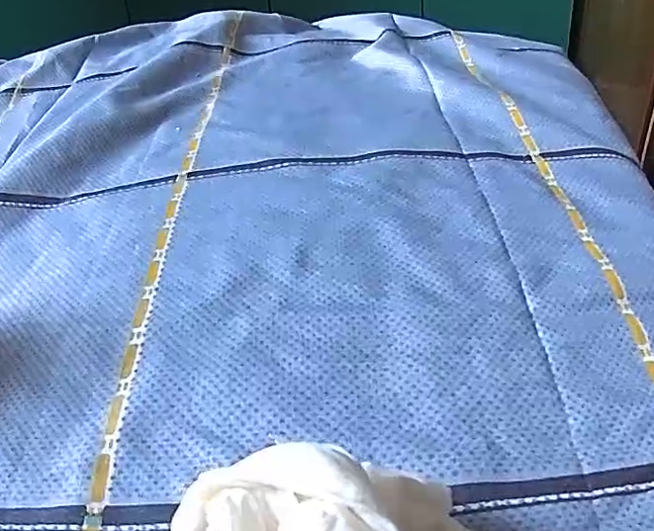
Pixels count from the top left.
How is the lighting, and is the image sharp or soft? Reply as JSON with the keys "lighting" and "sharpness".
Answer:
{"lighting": "bright and uneven, with some shadows", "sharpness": "slightly soft"}
Work out whether pixel (145,286) or pixel (46,242) is the more distant one.
Answer:
Pixel (46,242).
Tell me how far into the scene the point @ (331,204) sits, measured from the camera.
Answer:
9.2 in.
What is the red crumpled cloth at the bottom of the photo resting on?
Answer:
The cloth is white, not red; it's on blue patterned fabric.
Which one is closer to the lens, pixel (294,372) or pixel (240,282), in this image?
Answer:
Pixel (294,372).
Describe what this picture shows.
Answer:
A blue fabric cover with dark lines and yellow-and-white dashed stripes is spread over a wide surface, with a bunched-up white cloth at the near edge and a dark green surface behind.
Taking pixel (302,483) as the closer one, how much farther is pixel (475,240)?
Answer:
4.6 in.
